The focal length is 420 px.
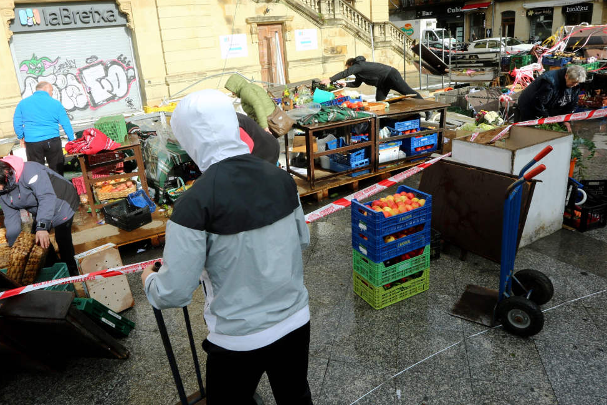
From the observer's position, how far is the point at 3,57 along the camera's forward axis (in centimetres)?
1080

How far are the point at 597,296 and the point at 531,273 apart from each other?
80 centimetres

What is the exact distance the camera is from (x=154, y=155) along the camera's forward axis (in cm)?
710

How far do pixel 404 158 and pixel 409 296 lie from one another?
11.9 ft

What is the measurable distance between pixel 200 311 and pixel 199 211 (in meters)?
2.82

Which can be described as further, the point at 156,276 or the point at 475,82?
the point at 475,82

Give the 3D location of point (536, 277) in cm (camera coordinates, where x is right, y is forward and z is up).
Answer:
(212, 407, -67)

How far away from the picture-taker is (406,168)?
7.60 metres

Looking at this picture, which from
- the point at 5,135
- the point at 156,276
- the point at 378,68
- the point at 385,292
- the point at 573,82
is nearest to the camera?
the point at 156,276

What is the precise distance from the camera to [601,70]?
11.8 meters

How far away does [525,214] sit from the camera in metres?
4.48

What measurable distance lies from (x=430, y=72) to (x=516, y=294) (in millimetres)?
19497

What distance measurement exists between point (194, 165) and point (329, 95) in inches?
137

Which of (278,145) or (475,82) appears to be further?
(475,82)

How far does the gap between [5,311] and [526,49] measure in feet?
88.3

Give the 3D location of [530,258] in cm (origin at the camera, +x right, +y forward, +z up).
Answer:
(257, 503, -62)

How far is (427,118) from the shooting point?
9948 mm

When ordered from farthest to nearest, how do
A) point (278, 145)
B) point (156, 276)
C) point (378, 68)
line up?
point (378, 68) → point (278, 145) → point (156, 276)

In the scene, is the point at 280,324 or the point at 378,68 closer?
the point at 280,324

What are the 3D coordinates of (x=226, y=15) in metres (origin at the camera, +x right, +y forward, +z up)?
(-2.72, 14.10, 6.57)

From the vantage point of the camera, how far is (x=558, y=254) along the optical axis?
511 centimetres

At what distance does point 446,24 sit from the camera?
40.5m

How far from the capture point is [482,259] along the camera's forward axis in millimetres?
5136
